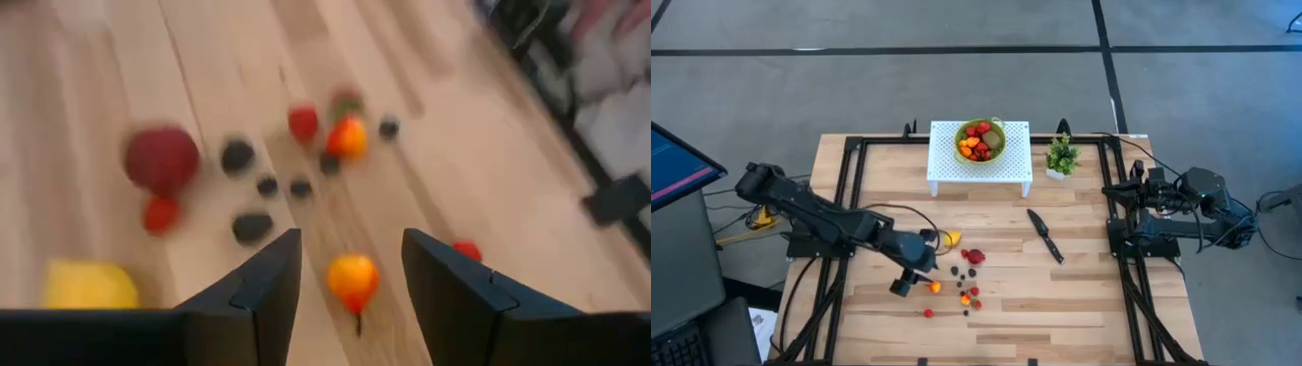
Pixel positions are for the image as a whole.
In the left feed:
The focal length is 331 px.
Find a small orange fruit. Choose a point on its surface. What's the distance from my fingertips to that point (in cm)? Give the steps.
Where the fingertips would meet: at (358, 243), depth ≈ 11.0 cm
Small orange fruit: at (352, 277), depth ≈ 19.6 cm
Forward = object depth - fingertip depth = 19.6 - 11.0 = 8.6 cm
Right of the fingertips ≈ 0.5 cm
Down from the fingertips ≈ 3.5 cm
Total distance = sqrt(forward^2 + right^2 + down^2) = sqrt(8.6^2 + 0.5^2 + 3.5^2) = 9.3 cm
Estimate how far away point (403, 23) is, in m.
0.301
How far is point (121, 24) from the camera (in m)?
0.277
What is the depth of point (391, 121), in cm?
25.6
